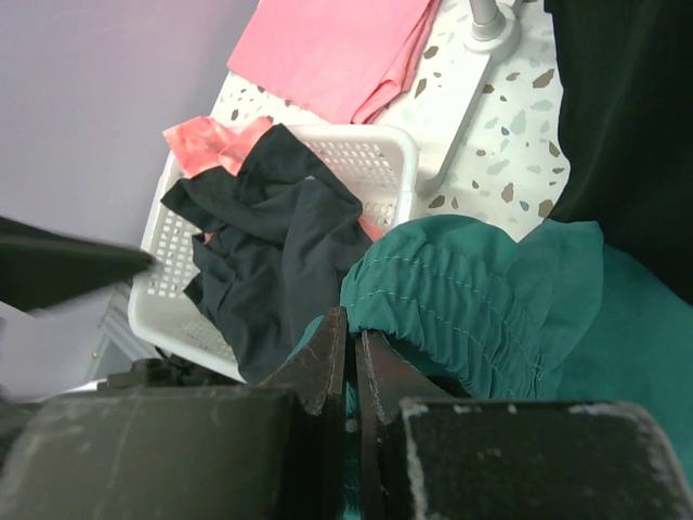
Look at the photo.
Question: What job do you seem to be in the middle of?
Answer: I seem to be sorting or folding laundry, with my gripper at a piece of clothing.

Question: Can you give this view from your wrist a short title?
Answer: Gripper reaching for green fabric

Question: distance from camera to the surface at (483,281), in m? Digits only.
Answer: 0.142

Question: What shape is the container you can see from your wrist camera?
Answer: It's roughly rectangular with rounded corners.

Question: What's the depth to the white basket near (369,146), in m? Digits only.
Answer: 0.413

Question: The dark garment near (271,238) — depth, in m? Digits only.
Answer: 0.473

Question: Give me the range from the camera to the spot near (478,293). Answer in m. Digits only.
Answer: 0.139

